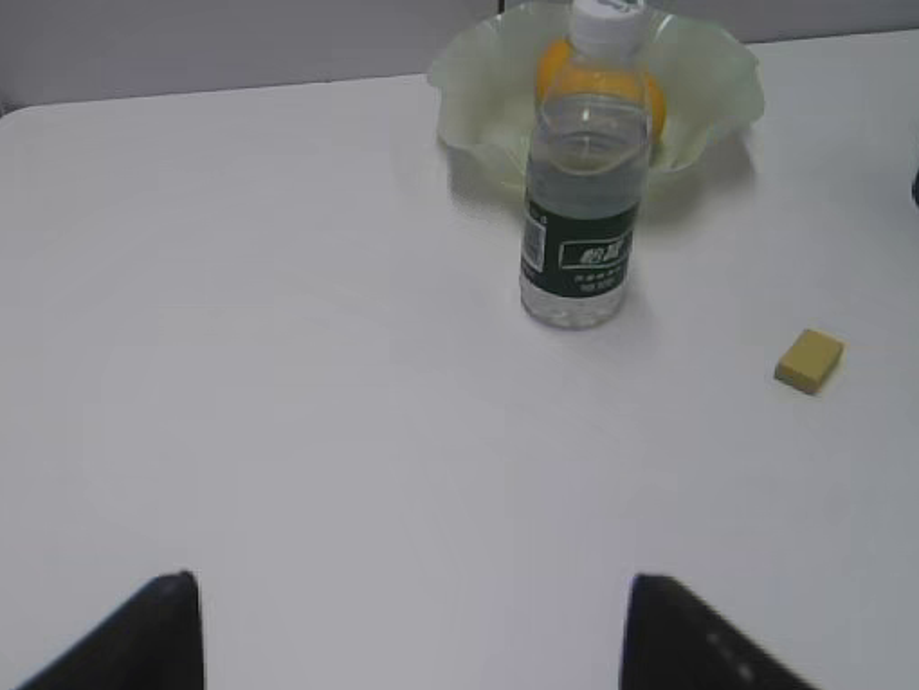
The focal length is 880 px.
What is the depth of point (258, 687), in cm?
36.6
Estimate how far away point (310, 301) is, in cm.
52.4
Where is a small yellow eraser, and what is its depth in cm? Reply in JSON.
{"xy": [808, 364], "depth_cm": 45.0}
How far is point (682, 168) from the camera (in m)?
0.511
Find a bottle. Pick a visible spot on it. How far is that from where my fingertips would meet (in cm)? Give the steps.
Where the fingertips would meet: at (406, 633), depth ≈ 12.0 cm
Bottle: at (588, 170), depth ≈ 42.1 cm
Forward = object depth − fingertip depth = 42.1 − 12.0 = 30.1 cm
Right of the fingertips ≈ 9.2 cm
Down from the fingertips ≈ -14.1 cm
Distance = √(forward² + right² + down²) = √(30.1² + 9.2² + (-14.1)²) = 34.5 cm
